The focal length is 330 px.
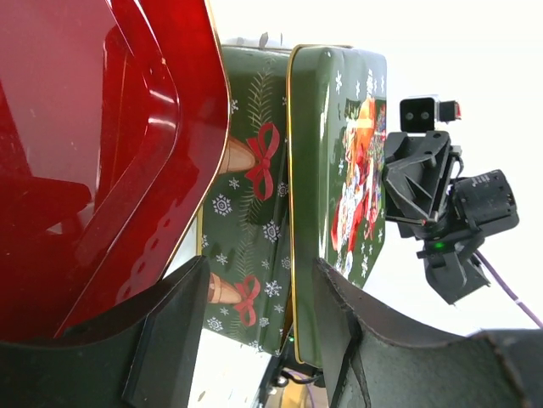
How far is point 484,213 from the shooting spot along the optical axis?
0.384 metres

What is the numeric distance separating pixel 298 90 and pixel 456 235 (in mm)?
361

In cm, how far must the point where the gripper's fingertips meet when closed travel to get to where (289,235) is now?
2.0

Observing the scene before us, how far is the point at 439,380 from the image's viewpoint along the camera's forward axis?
43 millimetres

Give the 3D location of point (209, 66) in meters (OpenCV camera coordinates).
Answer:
(-0.023, -0.049, 0.114)

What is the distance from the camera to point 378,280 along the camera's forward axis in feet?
2.647

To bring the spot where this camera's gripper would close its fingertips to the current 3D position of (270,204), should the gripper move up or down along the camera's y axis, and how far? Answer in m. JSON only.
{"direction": "up", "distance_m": 0.025}

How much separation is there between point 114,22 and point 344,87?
3.90 inches

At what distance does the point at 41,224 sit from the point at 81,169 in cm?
1.8

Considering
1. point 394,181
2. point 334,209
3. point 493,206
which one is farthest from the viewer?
point 493,206

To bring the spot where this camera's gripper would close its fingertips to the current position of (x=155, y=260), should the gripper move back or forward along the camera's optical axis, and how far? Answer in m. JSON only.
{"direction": "back", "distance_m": 0.034}

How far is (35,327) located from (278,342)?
116 millimetres

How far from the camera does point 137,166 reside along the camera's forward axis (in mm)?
116

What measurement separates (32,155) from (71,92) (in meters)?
0.019

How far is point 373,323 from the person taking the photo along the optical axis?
0.076 meters

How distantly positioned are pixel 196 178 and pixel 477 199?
366 mm

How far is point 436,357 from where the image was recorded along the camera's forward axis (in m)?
0.042

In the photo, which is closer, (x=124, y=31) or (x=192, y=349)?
(x=124, y=31)

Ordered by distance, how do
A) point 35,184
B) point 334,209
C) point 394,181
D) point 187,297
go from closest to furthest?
1. point 35,184
2. point 187,297
3. point 334,209
4. point 394,181

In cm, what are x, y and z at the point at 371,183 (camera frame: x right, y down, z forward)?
(6.8, -1.7, 24.0)

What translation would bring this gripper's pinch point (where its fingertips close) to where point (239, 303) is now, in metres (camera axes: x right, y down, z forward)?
(-0.012, 0.027, 0.027)

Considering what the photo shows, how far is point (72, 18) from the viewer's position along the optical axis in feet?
0.264

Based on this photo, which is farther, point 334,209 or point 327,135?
point 334,209

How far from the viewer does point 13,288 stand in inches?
3.27

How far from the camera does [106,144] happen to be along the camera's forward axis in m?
0.100

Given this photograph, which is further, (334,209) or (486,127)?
(486,127)

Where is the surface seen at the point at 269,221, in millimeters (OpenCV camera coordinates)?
(-4, 7, 157)
